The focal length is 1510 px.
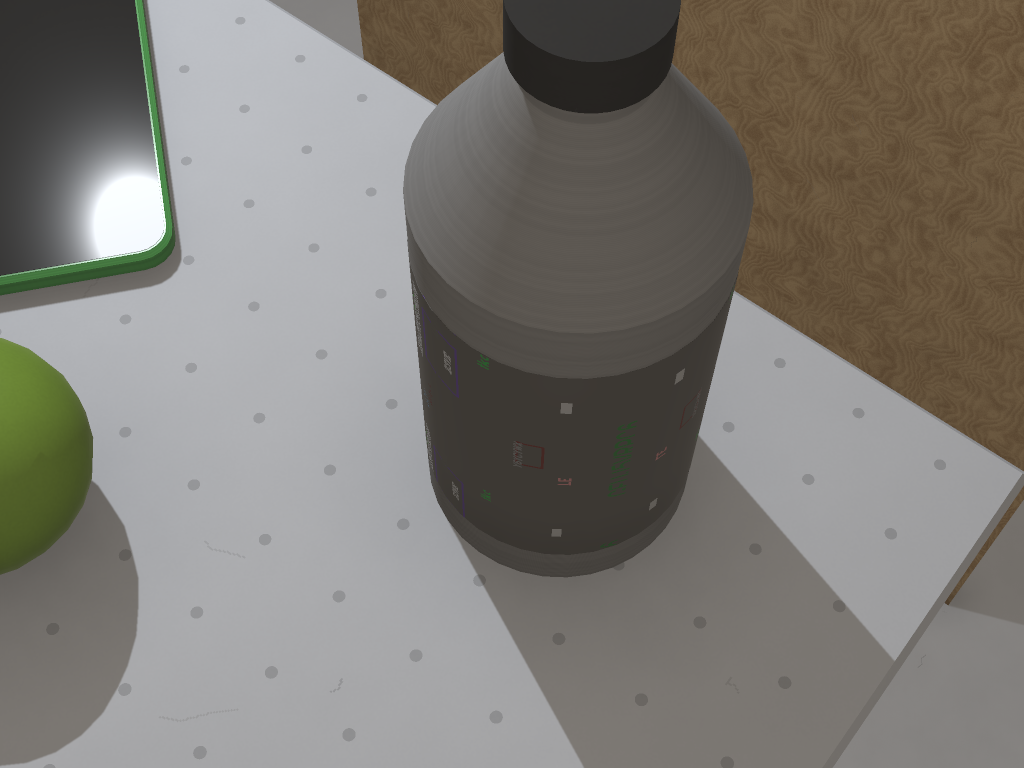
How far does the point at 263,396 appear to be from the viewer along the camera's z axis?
16.28 inches

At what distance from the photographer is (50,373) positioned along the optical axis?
0.37 m

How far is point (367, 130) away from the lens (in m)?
0.46

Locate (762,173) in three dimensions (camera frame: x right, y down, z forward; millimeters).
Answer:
(164, -138, 985)

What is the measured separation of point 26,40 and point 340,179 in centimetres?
10.9

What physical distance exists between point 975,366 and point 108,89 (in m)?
0.69

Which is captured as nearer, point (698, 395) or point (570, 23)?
point (570, 23)

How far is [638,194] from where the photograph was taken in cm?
27.2

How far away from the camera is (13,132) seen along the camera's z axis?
44.7 centimetres

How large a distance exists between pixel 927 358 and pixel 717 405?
64.1 cm

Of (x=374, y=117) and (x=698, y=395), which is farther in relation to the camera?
(x=374, y=117)

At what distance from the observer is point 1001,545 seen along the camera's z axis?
1266 millimetres

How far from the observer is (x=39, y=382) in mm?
362

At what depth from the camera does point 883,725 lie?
119.0cm

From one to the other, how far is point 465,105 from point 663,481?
116mm

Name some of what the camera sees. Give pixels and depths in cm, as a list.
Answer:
- bottle [571, 282]: 27.8 cm

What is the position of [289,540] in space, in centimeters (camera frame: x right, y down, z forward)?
(-5.8, 4.1, 39.3)

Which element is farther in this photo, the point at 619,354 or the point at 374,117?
the point at 374,117
